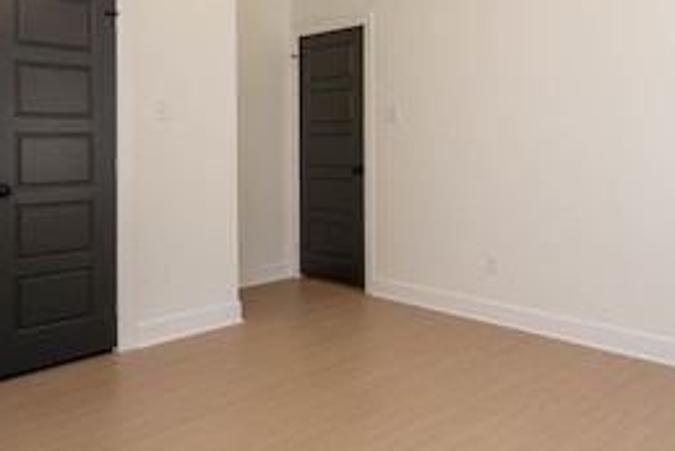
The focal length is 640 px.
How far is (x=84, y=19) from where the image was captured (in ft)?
11.8

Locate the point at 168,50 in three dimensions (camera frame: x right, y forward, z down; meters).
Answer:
(-1.08, 3.98, -1.14)

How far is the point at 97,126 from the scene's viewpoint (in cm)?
377

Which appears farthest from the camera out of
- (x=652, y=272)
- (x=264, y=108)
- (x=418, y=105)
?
(x=264, y=108)

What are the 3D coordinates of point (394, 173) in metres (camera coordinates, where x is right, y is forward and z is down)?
(0.45, 5.01, -0.45)

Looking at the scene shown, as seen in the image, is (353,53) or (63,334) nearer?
(63,334)

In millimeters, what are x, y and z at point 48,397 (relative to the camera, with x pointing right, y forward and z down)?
(-1424, 3420, 800)

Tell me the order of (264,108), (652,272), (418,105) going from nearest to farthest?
1. (652,272)
2. (418,105)
3. (264,108)

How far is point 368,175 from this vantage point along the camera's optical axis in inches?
204

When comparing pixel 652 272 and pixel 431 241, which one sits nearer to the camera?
pixel 652 272

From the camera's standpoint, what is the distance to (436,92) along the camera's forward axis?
4626 millimetres

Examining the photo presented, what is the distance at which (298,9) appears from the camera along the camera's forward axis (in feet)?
18.2

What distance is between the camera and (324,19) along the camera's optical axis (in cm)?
531

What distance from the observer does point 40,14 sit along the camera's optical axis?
342cm

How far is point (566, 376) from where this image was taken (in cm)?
356

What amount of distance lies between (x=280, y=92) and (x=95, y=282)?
2532mm

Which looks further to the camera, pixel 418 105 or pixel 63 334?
pixel 418 105

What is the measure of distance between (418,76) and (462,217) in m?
1.10

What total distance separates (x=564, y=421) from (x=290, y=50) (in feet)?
12.7

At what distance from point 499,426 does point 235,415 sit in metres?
1.19

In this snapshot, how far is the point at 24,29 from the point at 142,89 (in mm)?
748

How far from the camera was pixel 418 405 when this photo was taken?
10.7 ft

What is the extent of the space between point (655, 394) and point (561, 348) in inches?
29.1
